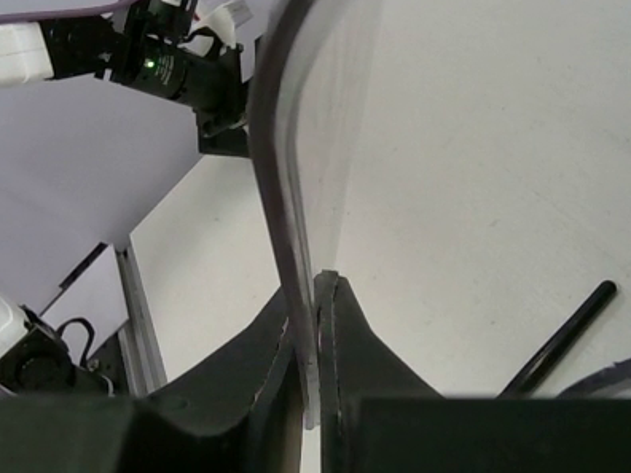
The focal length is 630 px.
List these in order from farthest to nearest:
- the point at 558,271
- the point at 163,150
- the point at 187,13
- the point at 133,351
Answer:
the point at 163,150 > the point at 133,351 > the point at 187,13 > the point at 558,271

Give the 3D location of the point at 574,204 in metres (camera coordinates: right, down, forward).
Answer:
(0.197, -0.024, 0.465)

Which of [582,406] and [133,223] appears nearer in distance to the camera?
[582,406]

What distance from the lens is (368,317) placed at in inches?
21.28

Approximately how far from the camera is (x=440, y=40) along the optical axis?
0.688 meters

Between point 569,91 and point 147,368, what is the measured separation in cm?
53.1

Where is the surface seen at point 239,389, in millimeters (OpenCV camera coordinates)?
(-10, 20, 81)

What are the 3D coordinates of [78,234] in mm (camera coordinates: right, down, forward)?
(-352, -3, 945)

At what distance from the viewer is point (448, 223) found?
538 mm

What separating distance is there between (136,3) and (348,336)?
0.577 meters

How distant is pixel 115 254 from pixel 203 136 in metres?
0.297

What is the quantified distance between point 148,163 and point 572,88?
0.614 meters

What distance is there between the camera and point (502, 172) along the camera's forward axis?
20.79 inches

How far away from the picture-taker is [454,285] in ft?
1.636

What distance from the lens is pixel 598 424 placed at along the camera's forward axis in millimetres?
34

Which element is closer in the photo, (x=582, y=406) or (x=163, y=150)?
(x=582, y=406)

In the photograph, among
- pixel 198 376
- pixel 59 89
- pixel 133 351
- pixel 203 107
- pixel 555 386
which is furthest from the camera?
pixel 59 89

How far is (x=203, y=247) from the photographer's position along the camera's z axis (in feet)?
2.562

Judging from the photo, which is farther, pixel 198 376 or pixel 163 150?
pixel 163 150

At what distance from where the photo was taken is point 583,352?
401mm

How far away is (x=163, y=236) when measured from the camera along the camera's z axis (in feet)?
2.839

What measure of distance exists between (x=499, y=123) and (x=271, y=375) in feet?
1.709

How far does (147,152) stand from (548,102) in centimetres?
58.8
